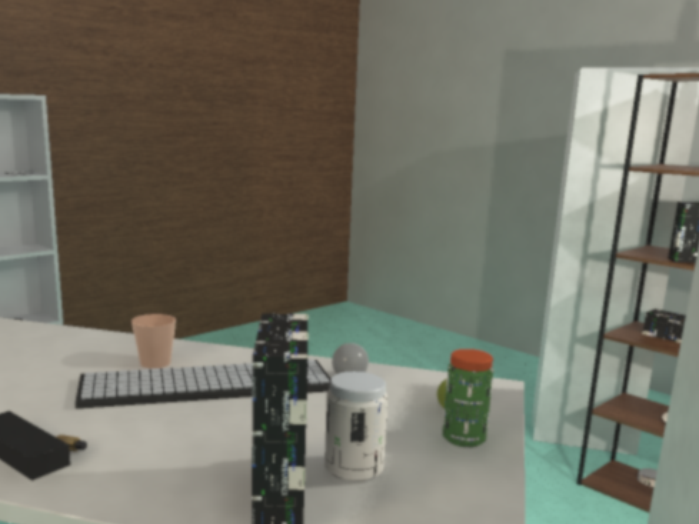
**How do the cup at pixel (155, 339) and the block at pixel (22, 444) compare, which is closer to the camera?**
block

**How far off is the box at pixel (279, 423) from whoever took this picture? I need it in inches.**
29

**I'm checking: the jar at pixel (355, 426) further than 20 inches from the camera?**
Yes

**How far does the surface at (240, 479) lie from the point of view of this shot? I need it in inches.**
35

